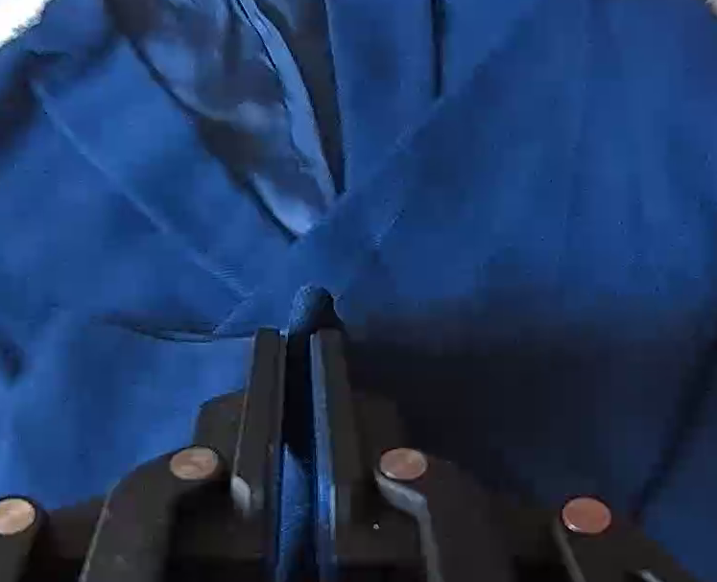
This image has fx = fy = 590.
> From the camera's viewpoint, is the spot at (686, 217) closer in than the spot at (203, 75)? Yes or no?
yes
> What's the camera's distance to the jacket at (545, 153)? Round it.
I'd say 21 cm.
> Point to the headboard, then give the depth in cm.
This photo doesn't show any headboard.
